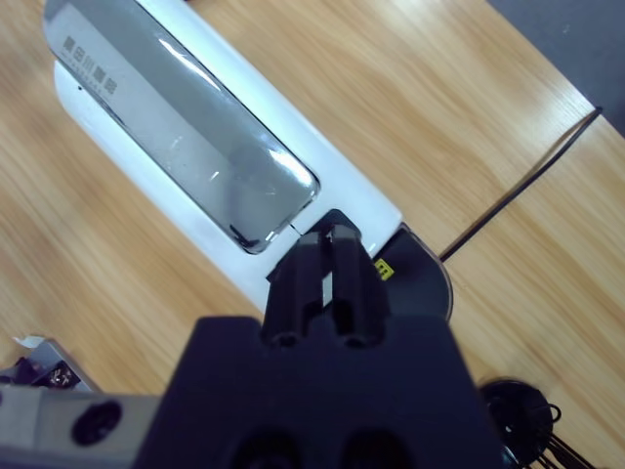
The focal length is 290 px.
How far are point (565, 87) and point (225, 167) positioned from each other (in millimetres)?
435

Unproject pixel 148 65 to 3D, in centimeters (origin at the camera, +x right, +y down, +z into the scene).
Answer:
(-8.2, -8.7, 13.8)

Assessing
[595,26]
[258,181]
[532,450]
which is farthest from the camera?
[595,26]

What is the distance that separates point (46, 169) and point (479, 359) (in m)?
0.594

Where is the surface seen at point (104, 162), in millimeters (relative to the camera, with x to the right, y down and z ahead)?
(-273, -108, 365)

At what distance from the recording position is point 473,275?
0.349 meters

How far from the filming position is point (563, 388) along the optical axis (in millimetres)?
344

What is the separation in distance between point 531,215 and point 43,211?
0.611 metres

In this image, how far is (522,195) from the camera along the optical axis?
0.348 meters

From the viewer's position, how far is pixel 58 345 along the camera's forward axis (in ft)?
1.185

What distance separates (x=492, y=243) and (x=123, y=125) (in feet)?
1.221

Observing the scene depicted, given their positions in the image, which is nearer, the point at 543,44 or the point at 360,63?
the point at 360,63

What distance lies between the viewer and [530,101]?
34.9cm

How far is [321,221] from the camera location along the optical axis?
0.444ft

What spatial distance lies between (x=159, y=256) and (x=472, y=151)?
40.4 centimetres

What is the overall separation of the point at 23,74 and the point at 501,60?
2.044ft

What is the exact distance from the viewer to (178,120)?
13.8 cm

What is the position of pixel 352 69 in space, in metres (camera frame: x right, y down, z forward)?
(0.039, -0.219, 0.357)

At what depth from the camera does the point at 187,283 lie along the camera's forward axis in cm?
35.9

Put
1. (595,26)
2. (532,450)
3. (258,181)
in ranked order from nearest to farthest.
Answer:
1. (258,181)
2. (532,450)
3. (595,26)

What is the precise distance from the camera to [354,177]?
141 mm

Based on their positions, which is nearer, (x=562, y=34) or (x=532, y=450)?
(x=532, y=450)

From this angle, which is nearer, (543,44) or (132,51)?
(132,51)
